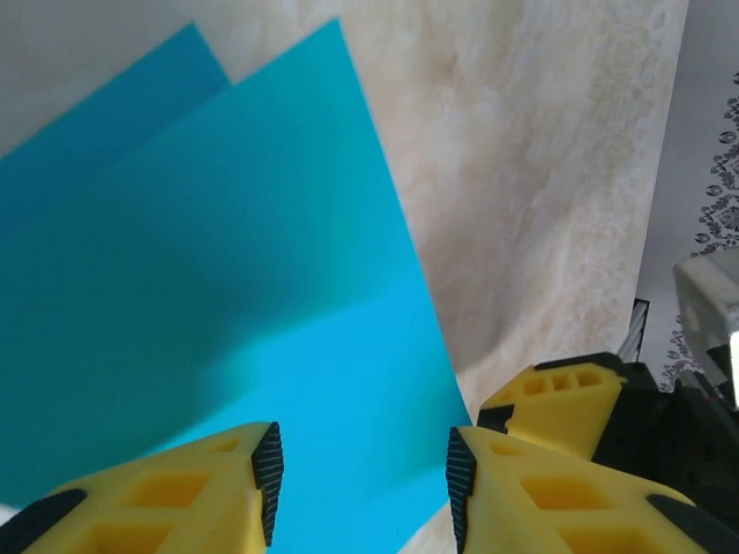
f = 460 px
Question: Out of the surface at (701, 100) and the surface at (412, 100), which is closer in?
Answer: The surface at (412, 100).

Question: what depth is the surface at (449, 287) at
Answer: 0.211 metres.

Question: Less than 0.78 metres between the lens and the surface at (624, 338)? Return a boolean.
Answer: True

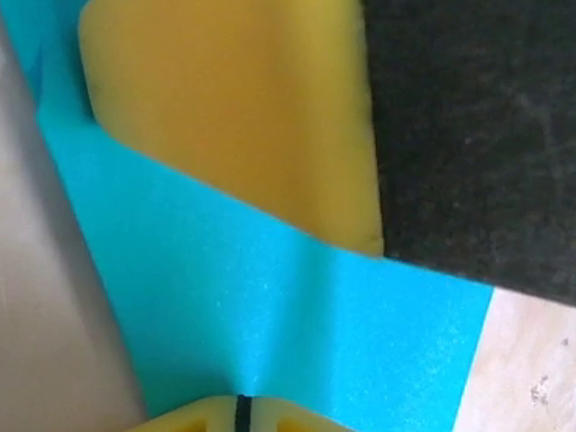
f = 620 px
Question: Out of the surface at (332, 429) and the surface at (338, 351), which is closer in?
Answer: The surface at (332, 429).

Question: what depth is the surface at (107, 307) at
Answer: 0.080 metres.

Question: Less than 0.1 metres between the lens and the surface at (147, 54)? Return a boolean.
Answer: True

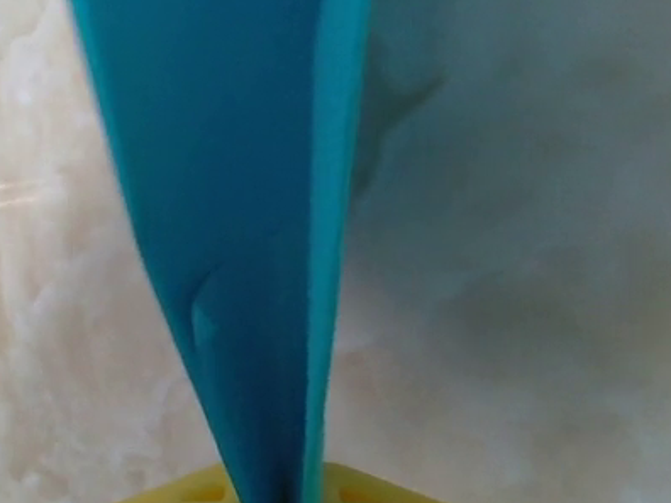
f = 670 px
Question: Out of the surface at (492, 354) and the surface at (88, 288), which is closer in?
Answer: The surface at (492, 354).

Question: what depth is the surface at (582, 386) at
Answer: 0.127 metres.

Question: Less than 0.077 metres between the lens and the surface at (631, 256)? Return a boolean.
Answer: False

